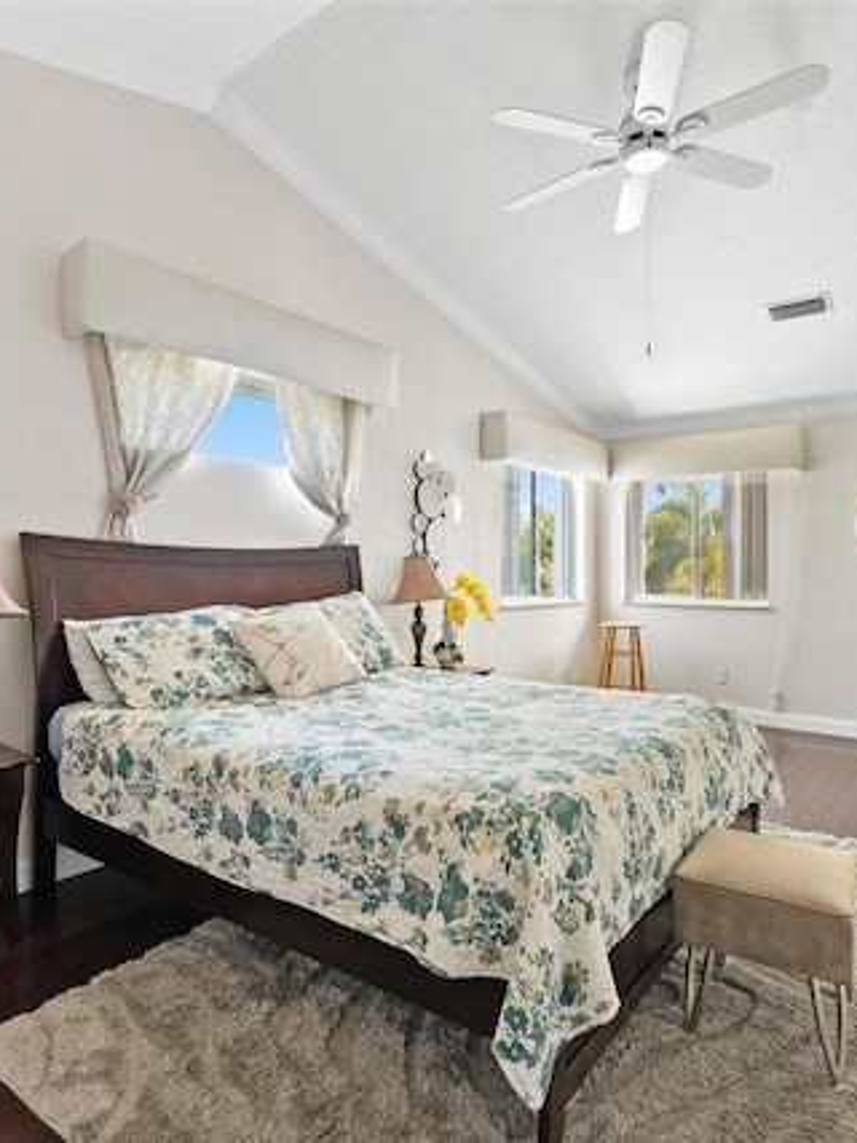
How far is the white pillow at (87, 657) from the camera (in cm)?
263.9
